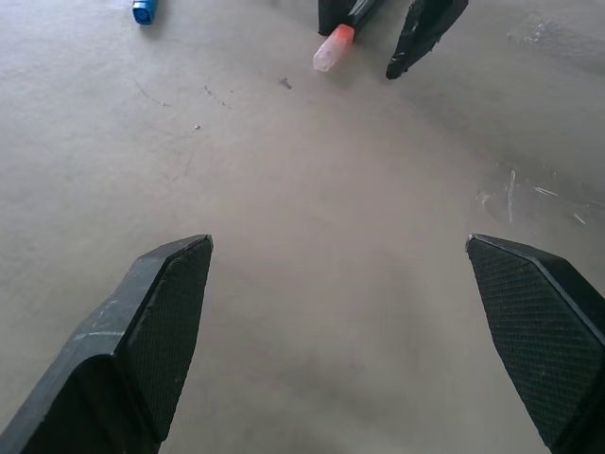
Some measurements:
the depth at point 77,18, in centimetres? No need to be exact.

18

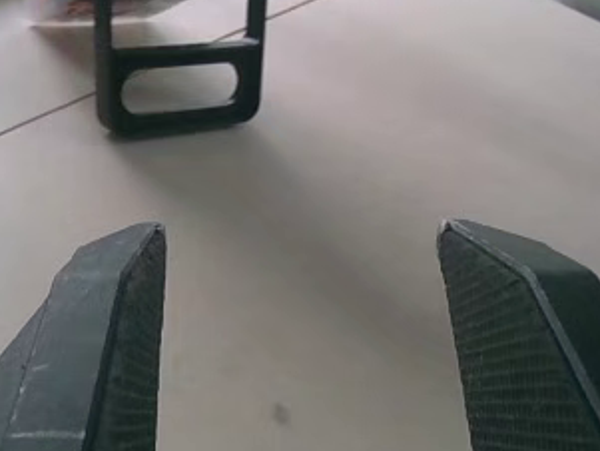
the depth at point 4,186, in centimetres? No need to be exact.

27

